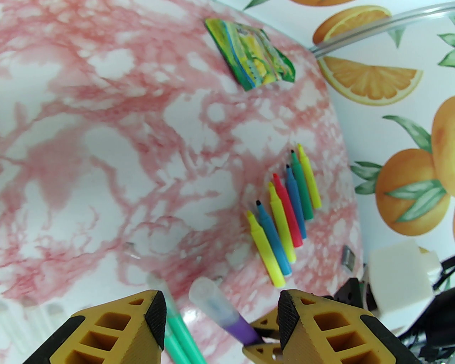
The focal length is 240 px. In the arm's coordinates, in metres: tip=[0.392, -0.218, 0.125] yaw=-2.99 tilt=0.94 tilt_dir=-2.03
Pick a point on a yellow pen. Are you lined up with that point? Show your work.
Yellow pen: pixel (305, 163)
Spot straight below the gripper: (118, 265)
Error right in the picture ≈ 0.288 m
Error up in the picture ≈ 0.148 m
Picture right, in the arm's axes = (cos(yaw), sin(yaw)) = (cos(-2.99), sin(-2.99)) = (-0.989, -0.151)
Picture up, in the arm's axes = (-sin(yaw), cos(yaw)) = (0.151, -0.989)
Move = error right * picture right + error up * picture up = 0.288 * (-0.989, -0.151) + 0.148 * (0.151, -0.989) = (-0.262, -0.190) m
Target = tip + move = (0.392, -0.218) + (-0.262, -0.190) = (0.130, -0.408) m
Distance to move = sqrt((-0.262)^2 + (-0.190)^2) = 0.324 m
Lined up (within 0.02 m)? 0.324 >= 0.02, so no
